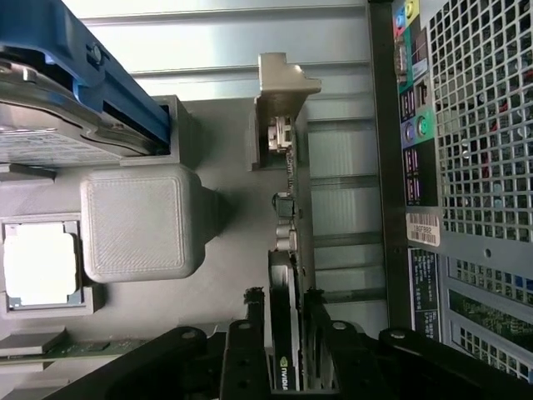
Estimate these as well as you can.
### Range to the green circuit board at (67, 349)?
20.2 centimeters.

